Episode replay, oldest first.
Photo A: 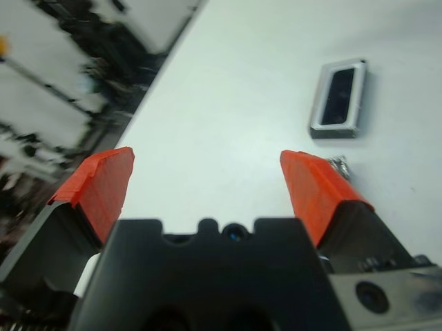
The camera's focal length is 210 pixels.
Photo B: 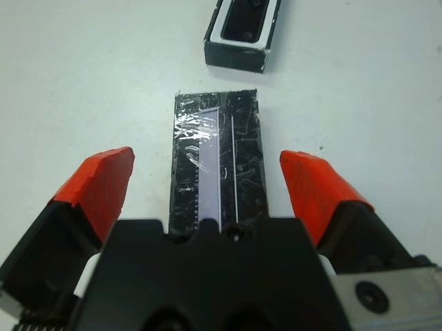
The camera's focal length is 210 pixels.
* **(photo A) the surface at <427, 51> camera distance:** 23.6 centimetres
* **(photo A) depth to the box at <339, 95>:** 25.5 centimetres
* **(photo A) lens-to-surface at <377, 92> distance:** 25.2 centimetres
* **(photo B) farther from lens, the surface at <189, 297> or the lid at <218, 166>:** the lid at <218, 166>
